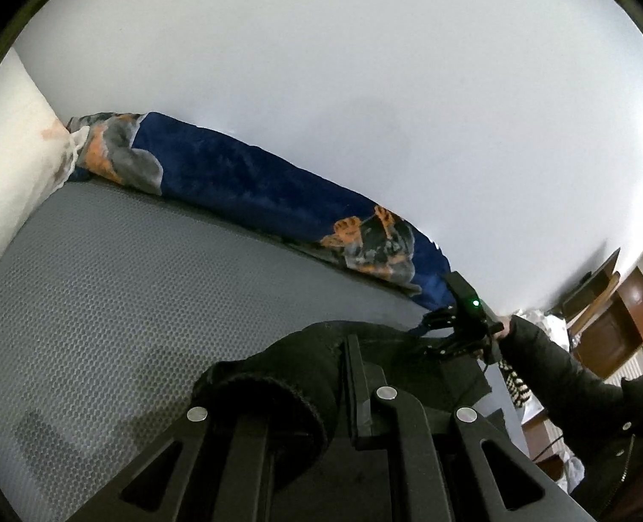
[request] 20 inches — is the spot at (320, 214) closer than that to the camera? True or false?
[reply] True
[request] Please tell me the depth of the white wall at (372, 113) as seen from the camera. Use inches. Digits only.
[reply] 14.7
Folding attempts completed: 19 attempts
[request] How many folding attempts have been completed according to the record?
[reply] 19 attempts
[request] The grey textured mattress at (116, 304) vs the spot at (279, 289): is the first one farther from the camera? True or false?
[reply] False
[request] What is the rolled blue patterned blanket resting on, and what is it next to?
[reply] The blanket is resting on the grey mattress, next to the white wall.
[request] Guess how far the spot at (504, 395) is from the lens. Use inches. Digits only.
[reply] 23.1
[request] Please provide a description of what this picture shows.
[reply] The picture shows a grey textured mattress beside a white wall, with a rolled blue patterned blanket and a dark piece of fabric on it, while a person in dark clothing holds a black device at the right and black gripper parts appear in the foreground.
